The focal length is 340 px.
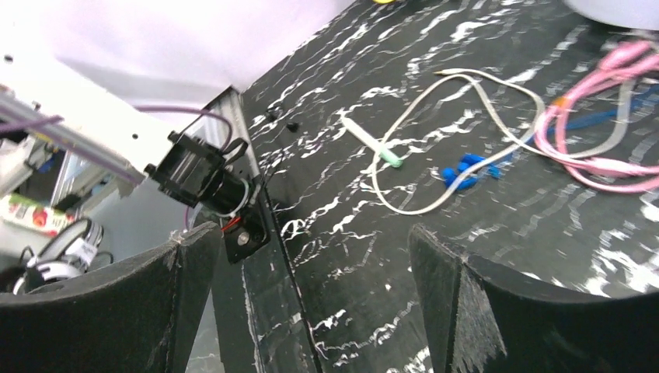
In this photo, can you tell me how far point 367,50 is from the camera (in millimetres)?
544

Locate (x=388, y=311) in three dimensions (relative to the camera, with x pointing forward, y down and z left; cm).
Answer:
(32.8, 11.9, -5.7)

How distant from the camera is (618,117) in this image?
0.305 metres

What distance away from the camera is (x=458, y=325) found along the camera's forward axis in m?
0.095

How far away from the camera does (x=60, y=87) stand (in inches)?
13.21

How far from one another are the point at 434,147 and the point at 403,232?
0.109 metres

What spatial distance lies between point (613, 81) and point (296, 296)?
15.44 inches

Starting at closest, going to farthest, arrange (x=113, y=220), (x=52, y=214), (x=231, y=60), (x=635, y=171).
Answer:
(x=635, y=171), (x=231, y=60), (x=113, y=220), (x=52, y=214)

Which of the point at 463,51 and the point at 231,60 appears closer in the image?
the point at 463,51

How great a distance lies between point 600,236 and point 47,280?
2.555 feet

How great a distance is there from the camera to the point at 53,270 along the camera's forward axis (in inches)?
23.16

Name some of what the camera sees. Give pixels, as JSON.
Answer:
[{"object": "loose pale cord", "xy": [444, 199]}]

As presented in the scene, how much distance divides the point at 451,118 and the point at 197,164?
0.313m

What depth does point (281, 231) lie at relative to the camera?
44.9 centimetres

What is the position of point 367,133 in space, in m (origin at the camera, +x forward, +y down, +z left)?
(0.454, -0.076, -0.051)

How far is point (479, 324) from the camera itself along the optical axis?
0.269ft

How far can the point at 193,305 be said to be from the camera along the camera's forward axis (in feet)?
0.392

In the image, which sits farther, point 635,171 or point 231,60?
point 231,60
